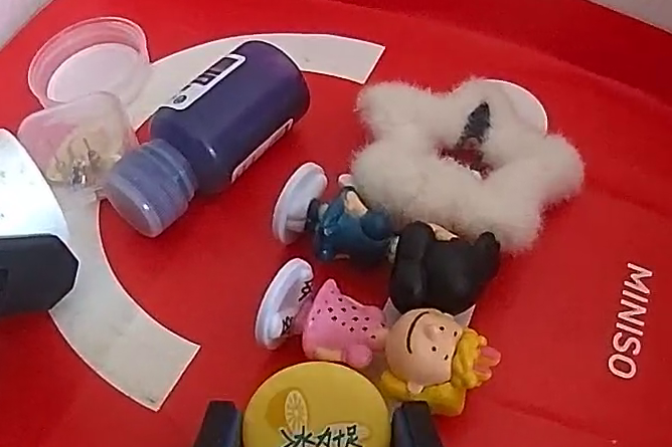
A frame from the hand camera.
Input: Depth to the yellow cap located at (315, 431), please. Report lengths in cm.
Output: Approximately 11.5cm.
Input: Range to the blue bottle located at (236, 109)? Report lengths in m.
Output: It's 0.152m away.
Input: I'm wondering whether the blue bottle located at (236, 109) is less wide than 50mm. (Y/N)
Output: Y.
